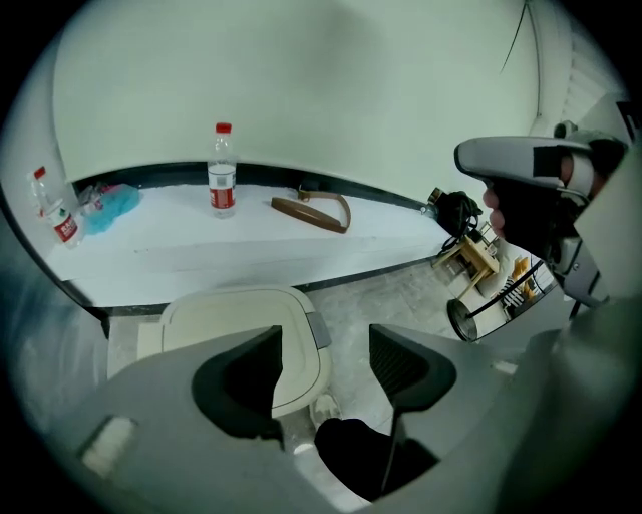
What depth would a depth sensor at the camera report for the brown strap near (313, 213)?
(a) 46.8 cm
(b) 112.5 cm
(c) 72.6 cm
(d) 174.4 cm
a
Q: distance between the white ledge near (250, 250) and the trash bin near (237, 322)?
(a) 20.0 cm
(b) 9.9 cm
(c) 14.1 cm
a
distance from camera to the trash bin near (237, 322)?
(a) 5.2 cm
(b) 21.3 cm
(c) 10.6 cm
b
